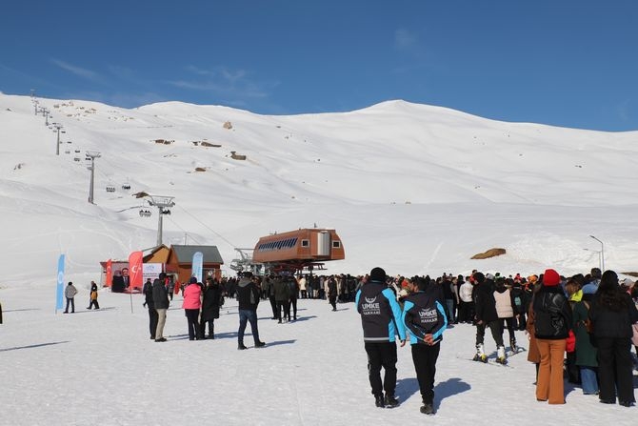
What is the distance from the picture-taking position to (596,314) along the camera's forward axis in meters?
7.84

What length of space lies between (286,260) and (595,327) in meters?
33.5

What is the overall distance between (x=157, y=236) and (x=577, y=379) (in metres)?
49.9

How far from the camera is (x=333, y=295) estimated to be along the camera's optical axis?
25.1m

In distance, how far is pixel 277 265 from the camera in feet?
136

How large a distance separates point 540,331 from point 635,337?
1.53m

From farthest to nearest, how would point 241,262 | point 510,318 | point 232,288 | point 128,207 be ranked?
point 128,207 > point 241,262 > point 232,288 > point 510,318

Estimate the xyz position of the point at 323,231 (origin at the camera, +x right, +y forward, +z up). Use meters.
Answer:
(0.27, 39.22, -1.14)

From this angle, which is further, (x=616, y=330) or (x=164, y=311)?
(x=164, y=311)

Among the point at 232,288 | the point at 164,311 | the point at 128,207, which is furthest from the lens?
the point at 128,207

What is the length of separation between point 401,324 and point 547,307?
1.85m

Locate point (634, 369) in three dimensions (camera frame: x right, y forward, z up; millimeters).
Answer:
(5205, 10297, -2575)

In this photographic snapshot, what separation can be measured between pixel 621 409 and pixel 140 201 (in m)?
76.3

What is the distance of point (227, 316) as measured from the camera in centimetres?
2295

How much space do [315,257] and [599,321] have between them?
31.3m

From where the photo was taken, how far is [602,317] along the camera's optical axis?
7.79m

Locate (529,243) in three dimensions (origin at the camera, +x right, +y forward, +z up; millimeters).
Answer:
(15410, 45625, -2226)

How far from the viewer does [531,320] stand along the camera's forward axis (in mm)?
8312

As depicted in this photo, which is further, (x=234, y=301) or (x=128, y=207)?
(x=128, y=207)

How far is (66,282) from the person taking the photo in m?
41.6

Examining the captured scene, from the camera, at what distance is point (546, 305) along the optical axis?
7.78 metres

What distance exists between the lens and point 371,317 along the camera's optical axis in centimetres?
767

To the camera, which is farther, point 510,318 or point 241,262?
point 241,262
